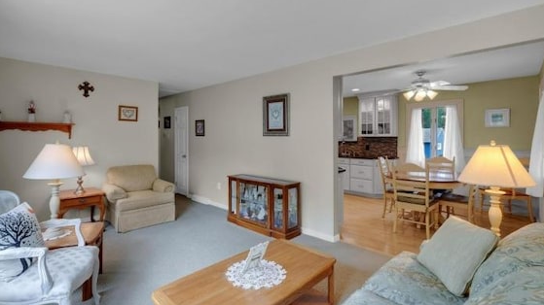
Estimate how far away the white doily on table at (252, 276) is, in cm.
174.0
